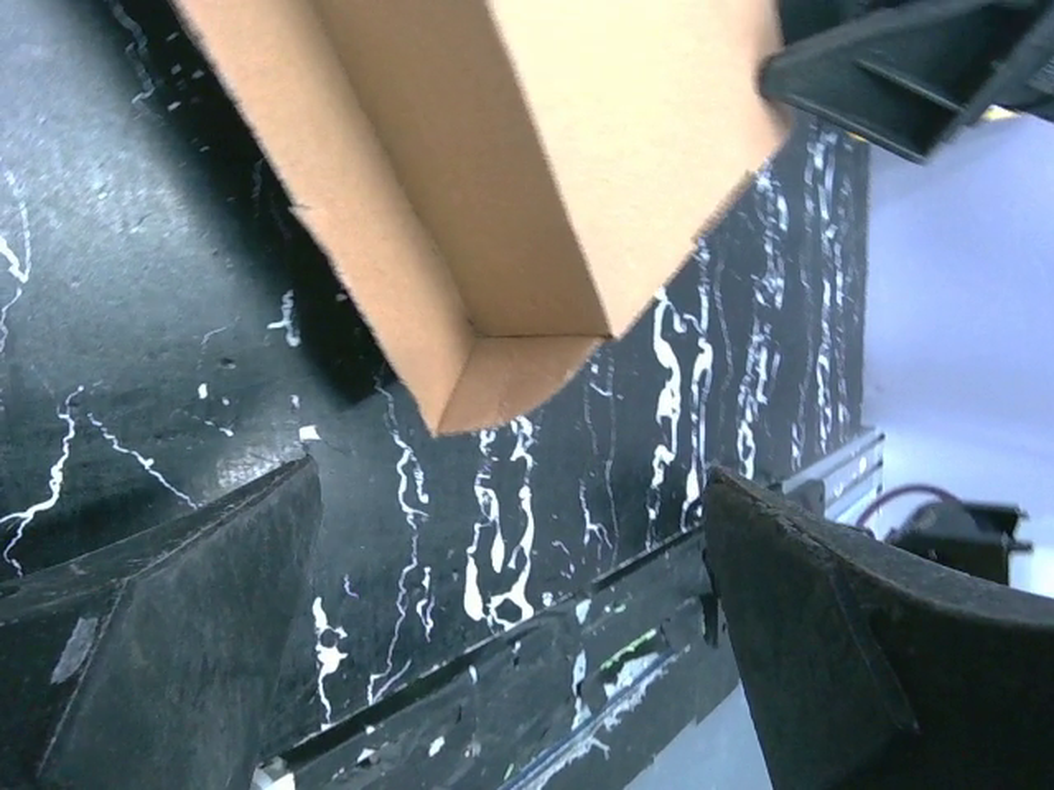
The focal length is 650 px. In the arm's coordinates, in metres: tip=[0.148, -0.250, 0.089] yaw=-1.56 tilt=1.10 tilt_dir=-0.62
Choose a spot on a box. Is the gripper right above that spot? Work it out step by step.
Box: pixel (503, 168)
Spot straight below the gripper: (323, 448)
Gap right in the image ≈ 0.029 m
Gap up in the image ≈ 0.082 m
Image right, in the arm's axes = (cos(yaw), sin(yaw)) = (cos(-1.56), sin(-1.56)) = (0.011, -1.000)
Image up, in the arm's axes = (-sin(yaw), cos(yaw)) = (1.000, 0.011)
Move = gap right · image right + gap up · image up = 0.029 · (0.011, -1.000) + 0.082 · (1.000, 0.011) = (0.082, -0.028) m
Target = tip + move = (0.148, -0.250) + (0.082, -0.028) = (0.230, -0.278) m
Length of the move = √(0.082² + (-0.028)²) = 0.087 m
Lined up (within 0.02 m)? 0.087 ≥ 0.02, so no
